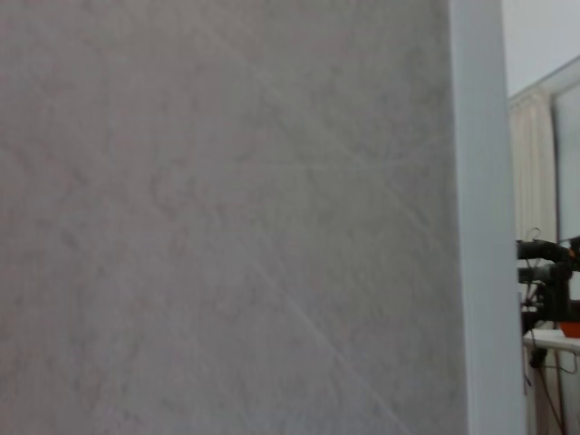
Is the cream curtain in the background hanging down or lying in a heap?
Hanging down

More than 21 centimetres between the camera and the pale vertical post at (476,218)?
Yes.

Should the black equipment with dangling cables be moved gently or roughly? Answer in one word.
Gently

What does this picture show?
A blurry close view of a greyish-brown mottled surface with faint pale lines and a pale edge strip, with a curtain and some black equipment with cables at the right.

